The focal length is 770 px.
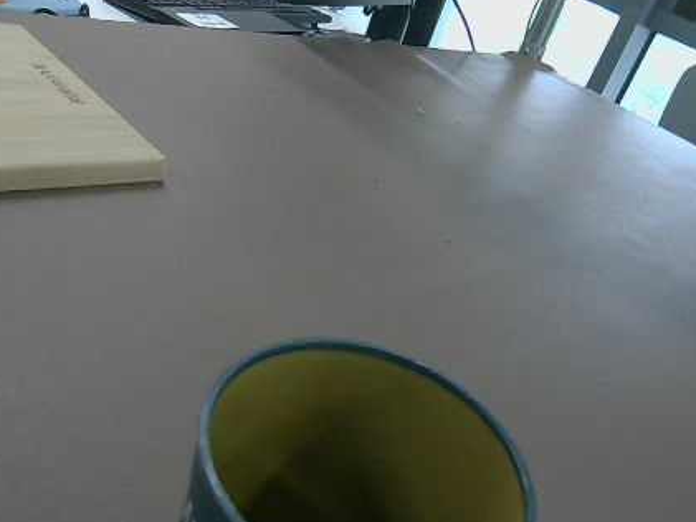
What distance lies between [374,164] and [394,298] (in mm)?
222

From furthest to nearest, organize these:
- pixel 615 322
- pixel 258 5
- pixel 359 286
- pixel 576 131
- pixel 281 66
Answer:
pixel 258 5, pixel 576 131, pixel 281 66, pixel 615 322, pixel 359 286

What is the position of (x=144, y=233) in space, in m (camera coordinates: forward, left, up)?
(0.459, 0.122, 0.016)

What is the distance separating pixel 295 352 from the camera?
20.3 cm

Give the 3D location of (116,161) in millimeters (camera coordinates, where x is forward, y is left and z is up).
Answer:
(490, 148, 64)

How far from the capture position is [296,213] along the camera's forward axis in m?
0.55

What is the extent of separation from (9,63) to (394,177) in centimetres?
32.0

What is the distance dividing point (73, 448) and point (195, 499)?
0.536 feet

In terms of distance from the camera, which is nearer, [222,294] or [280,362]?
[280,362]

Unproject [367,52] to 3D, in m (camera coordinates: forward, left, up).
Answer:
(1.023, -0.026, 0.277)

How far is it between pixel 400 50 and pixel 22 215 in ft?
2.51

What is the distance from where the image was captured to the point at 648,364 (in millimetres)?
537

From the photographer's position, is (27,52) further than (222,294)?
Yes

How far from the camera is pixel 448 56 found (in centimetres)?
115.9

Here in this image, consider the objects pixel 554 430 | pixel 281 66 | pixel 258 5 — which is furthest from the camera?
pixel 258 5

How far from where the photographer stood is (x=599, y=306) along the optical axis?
1.938ft

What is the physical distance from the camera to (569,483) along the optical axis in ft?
1.29

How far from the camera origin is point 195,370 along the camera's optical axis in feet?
1.21

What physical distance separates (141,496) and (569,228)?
0.52 m

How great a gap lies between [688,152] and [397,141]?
60.6 cm

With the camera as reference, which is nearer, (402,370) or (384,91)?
(402,370)

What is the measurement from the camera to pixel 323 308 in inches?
18.00

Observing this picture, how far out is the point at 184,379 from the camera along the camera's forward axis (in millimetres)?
362
